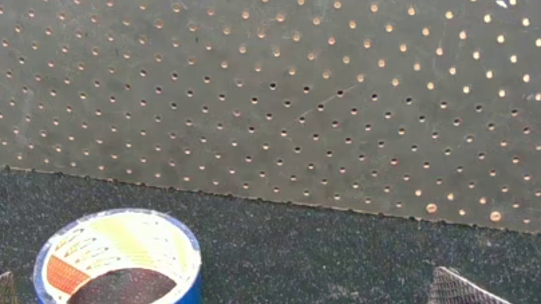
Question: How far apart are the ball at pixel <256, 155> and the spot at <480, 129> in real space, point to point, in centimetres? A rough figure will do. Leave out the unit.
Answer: Not visible

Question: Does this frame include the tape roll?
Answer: Yes

